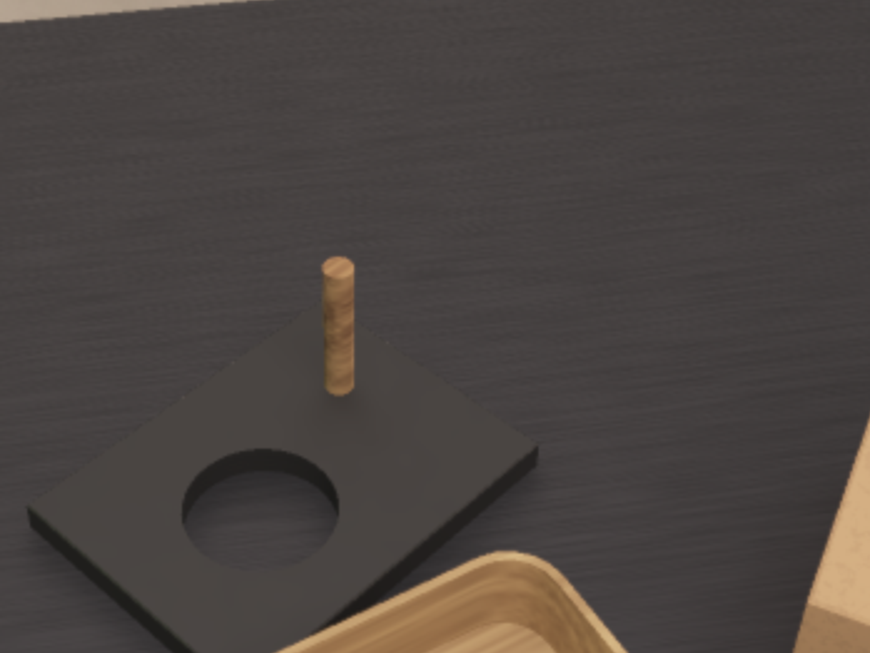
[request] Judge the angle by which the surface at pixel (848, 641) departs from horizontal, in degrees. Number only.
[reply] 90
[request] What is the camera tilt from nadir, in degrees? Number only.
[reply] 46
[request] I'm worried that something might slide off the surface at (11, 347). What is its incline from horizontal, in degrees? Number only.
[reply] 0
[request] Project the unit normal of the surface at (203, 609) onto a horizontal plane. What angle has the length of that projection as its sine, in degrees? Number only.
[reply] 0
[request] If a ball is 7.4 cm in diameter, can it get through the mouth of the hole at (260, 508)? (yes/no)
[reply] No
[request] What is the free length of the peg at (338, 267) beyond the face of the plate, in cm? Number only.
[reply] 4.2
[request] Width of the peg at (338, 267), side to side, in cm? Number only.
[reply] 0.8
